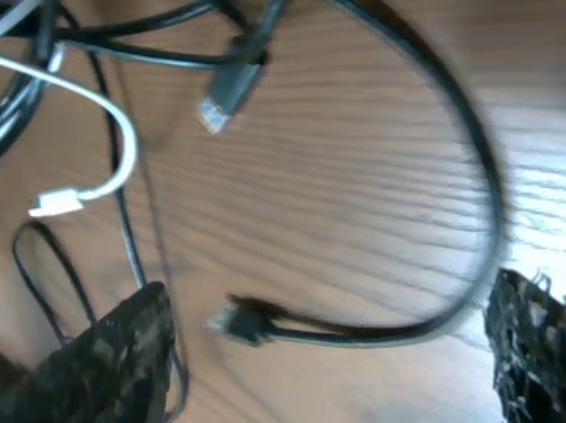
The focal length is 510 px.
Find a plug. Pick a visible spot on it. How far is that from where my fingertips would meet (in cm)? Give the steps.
Where the fingertips would meet: at (317, 330), depth: about 9.5 cm
Plug: at (237, 75), depth: about 17.7 cm
Forward = object depth - fingertip depth = 17.7 - 9.5 = 8.2 cm
Right of the fingertips: about -2.8 cm
Down from the fingertips: about -5.8 cm
Total distance = sqrt(forward^2 + right^2 + down^2) = sqrt(8.2^2 + (-2.8)^2 + (-5.8)^2) = 10.4 cm
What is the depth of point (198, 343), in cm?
25.7
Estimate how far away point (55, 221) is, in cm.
33.4
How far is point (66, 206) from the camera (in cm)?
29.6
